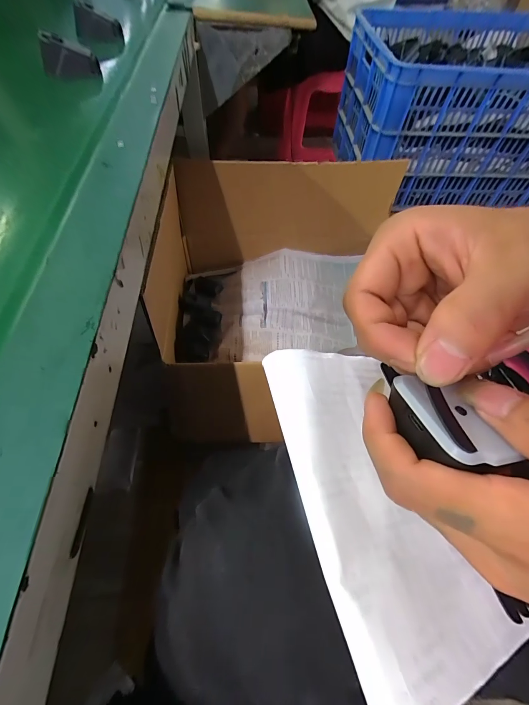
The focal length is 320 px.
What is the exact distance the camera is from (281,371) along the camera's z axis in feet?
0.622

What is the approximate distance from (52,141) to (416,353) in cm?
84.6

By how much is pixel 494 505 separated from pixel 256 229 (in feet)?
2.404

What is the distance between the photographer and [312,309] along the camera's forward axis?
2.446 ft

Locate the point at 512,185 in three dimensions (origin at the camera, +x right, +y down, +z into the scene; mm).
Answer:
(627, -421, 799)

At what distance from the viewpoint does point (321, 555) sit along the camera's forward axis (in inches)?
5.47

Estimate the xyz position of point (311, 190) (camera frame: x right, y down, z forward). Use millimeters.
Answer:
(98, -336, 655)

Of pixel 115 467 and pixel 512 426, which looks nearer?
pixel 512 426

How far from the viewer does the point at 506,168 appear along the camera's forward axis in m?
0.756

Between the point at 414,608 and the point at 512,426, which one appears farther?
the point at 414,608

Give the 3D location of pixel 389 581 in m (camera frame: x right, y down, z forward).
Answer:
(0.057, 0.104, 0.143)

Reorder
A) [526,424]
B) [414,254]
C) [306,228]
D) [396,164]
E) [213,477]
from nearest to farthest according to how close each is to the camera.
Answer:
[526,424] → [414,254] → [396,164] → [306,228] → [213,477]

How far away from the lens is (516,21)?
80.4cm

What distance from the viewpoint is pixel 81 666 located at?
0.631 metres

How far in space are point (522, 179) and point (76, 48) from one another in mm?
960

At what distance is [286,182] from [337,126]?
45.1 centimetres

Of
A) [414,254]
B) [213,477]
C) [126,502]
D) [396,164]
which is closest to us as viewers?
[414,254]

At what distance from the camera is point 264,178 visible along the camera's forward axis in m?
0.636

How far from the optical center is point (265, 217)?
71.7 centimetres

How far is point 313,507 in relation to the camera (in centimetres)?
14.8

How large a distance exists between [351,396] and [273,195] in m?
0.587

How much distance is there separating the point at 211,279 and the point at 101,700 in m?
0.879
